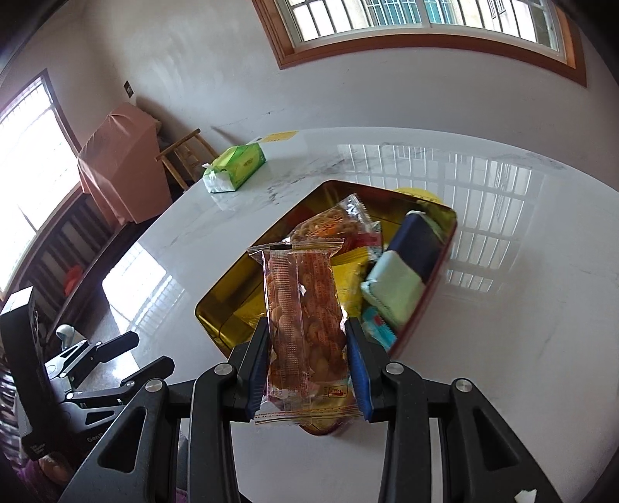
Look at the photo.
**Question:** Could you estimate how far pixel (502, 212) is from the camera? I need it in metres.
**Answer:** 0.241 metres.

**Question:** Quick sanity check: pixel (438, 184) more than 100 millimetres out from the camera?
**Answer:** Yes.

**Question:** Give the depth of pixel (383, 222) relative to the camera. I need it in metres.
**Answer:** Roughly 0.278 metres.

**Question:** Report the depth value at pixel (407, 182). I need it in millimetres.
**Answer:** Roughly 335 millimetres.

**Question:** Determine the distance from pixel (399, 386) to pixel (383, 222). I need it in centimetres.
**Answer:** About 24.0 centimetres apart.

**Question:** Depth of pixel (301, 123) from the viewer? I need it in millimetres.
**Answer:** Somewhere near 1177 millimetres.

